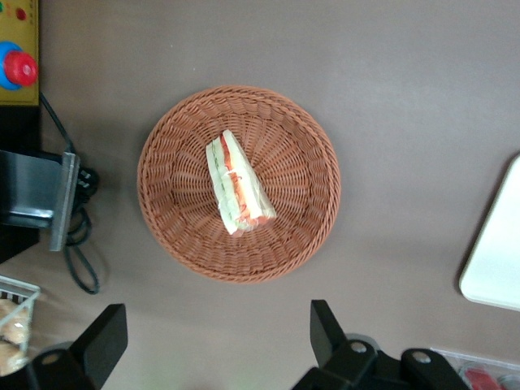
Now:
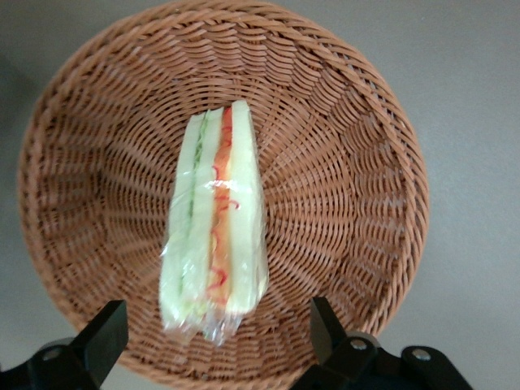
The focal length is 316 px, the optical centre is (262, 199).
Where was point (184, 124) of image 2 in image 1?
[204, 151]
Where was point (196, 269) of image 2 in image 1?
[234, 207]
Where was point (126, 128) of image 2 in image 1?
[176, 164]
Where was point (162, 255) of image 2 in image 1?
[219, 209]
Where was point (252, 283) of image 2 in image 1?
[257, 205]
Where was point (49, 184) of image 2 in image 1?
[154, 204]
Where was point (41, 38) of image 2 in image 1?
[120, 137]
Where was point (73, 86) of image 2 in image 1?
[151, 155]
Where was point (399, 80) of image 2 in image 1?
[300, 85]
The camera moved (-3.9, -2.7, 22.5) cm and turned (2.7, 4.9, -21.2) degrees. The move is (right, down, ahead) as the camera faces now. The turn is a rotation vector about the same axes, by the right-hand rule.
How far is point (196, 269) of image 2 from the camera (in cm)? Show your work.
Same point in image 1: (234, 207)
Lens distortion: small
With the camera's turn undone = (234, 207) rotated by (-2.7, -4.9, 21.2) degrees = (203, 206)
Disparity in y = 206 - 269 = -63 px
Pixels from centre = 206 - 199 = 7 px
Depth = (focal length * move down - pixels from centre * move ahead) / disparity = (316 * (-2.7) - 7 * 22.5) / (-63) = (-853.2 - 157.5) / (-63) = -1010.7 / (-63) = 16.0 cm
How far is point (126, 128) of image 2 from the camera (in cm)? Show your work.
Same point in image 1: (176, 164)
Lens distortion: small
With the camera's turn undone = (176, 164) rotated by (-2.7, -4.9, 21.2) degrees = (164, 144)
Disparity in x = 164 - 126 = 38 px
Pixels from centre = 164 - 262 = -98 px
Depth = (focal length * move right - pixels from centre * move ahead) / disparity = (316 * (-3.9) - (-98) * 22.5) / 38 = (-1232.4 - (-2205)) / 38 = 972.6 / 38 = 25.6 cm
